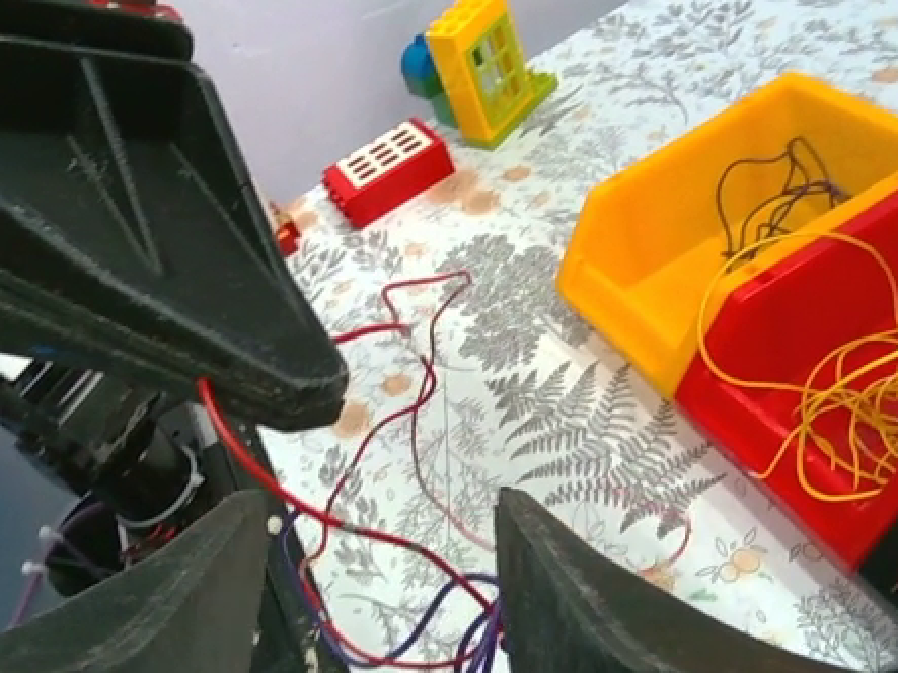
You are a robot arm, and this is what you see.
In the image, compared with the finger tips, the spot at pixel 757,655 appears lower.
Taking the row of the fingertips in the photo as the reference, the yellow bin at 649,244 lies above it.
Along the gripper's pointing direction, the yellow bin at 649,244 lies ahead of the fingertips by 12 inches.
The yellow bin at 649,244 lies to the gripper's right.
